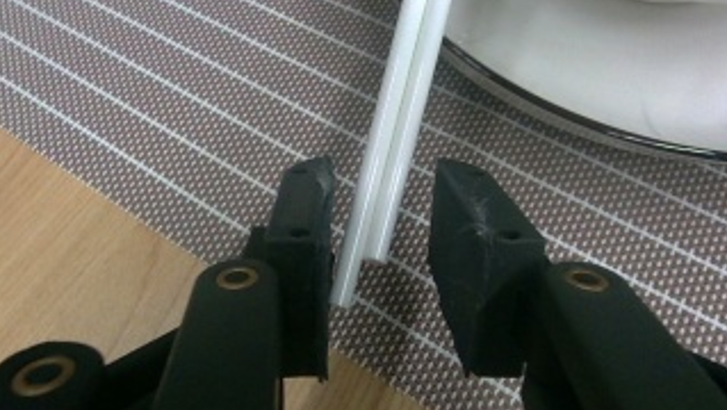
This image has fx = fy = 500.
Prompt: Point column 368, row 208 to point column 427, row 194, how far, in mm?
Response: 34 millimetres

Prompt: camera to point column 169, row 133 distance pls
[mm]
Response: 140 millimetres

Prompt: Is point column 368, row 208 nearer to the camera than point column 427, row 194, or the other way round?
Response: Point column 368, row 208

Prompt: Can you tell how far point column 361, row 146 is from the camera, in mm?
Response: 137 millimetres

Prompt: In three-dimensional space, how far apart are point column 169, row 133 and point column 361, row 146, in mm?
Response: 56 millimetres

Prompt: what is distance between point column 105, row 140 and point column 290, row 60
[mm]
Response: 59 millimetres

